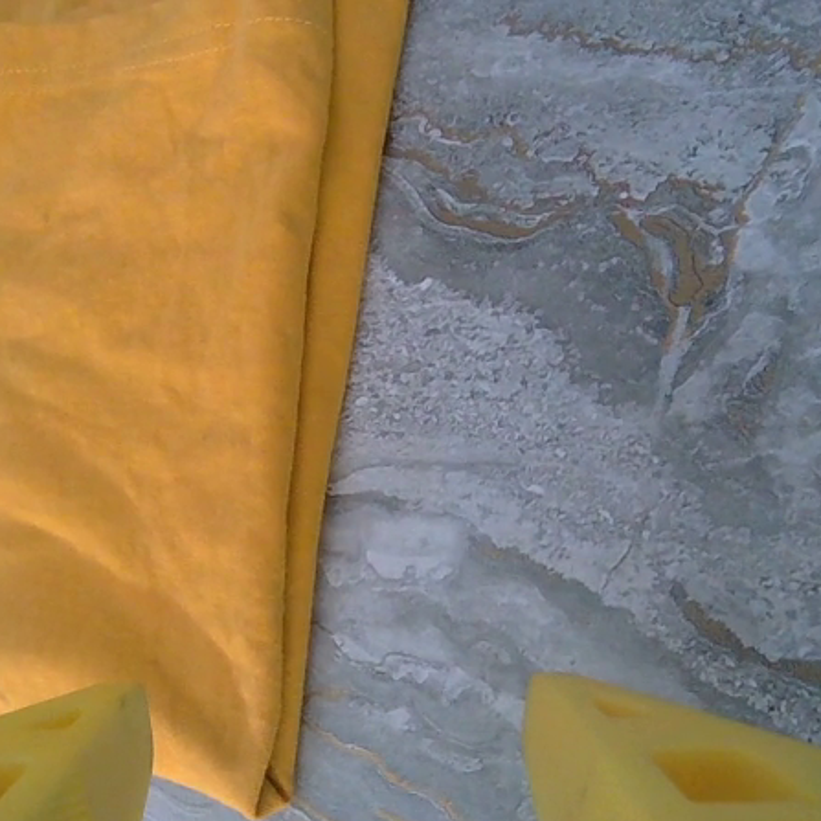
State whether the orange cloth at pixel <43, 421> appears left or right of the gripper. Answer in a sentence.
To bring the tool in line with the orange cloth at pixel <43, 421>, nudge it left.
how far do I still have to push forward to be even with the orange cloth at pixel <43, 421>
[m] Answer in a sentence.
The forward offset of the orange cloth at pixel <43, 421> from the gripper's fingertips along the approach axis is 0.123m.
